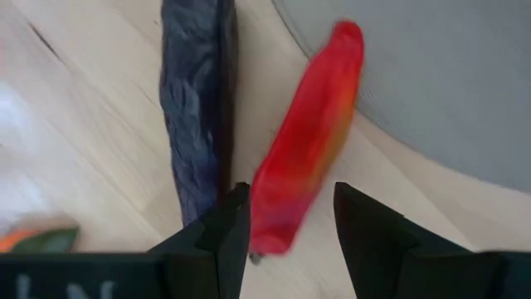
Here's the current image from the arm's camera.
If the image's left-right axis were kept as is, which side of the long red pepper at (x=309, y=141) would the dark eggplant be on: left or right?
left
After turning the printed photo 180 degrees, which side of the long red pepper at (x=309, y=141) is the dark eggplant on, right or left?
right
